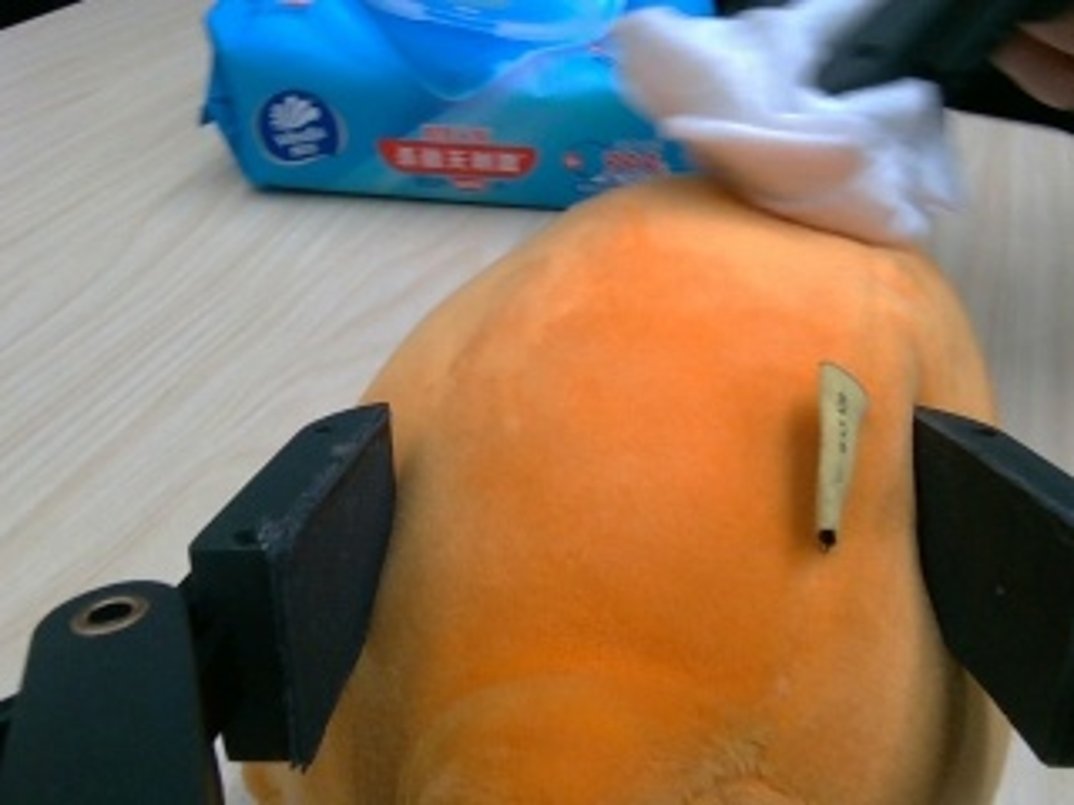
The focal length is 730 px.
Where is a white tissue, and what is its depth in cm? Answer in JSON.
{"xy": [830, 159], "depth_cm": 10.3}
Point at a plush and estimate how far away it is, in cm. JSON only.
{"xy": [652, 628], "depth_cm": 7.4}
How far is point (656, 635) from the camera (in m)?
0.07
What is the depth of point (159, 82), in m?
0.38
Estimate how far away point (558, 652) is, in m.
0.07
